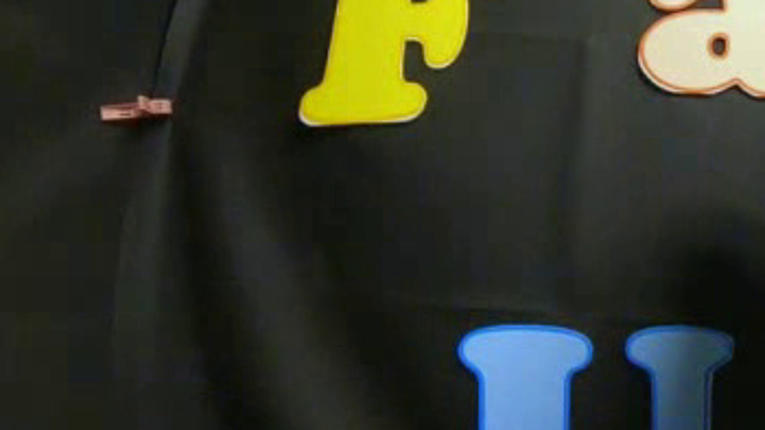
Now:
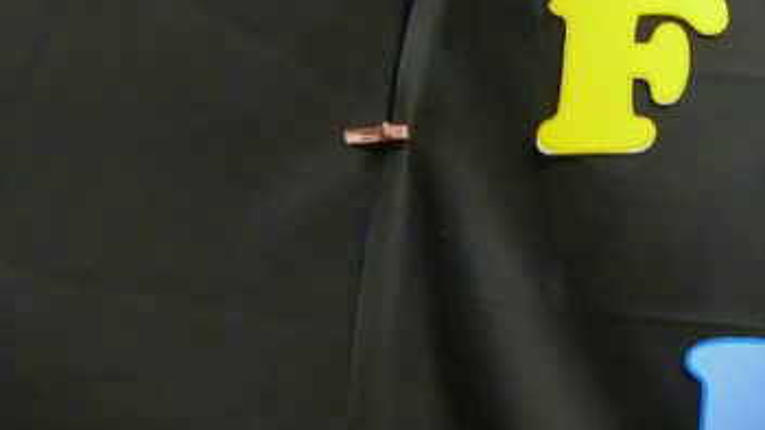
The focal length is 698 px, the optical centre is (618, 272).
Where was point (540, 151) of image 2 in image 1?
[304, 123]
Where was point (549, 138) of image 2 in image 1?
[313, 108]
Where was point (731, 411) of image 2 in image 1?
[512, 406]
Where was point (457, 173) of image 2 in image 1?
[220, 150]
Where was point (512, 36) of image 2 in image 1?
[286, 0]
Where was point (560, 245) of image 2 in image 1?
[324, 227]
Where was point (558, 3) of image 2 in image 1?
out of view
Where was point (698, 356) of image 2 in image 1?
[472, 346]
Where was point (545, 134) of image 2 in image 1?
[309, 103]
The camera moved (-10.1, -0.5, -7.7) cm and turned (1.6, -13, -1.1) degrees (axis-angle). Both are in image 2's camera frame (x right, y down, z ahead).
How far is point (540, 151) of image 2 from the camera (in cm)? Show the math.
In image 1: (304, 123)
Lens distortion: too large to triangulate
Estimated depth: about 103.6 cm
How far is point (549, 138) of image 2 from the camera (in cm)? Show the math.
In image 1: (313, 108)
Lens distortion: too large to triangulate
Estimated depth: about 103.3 cm
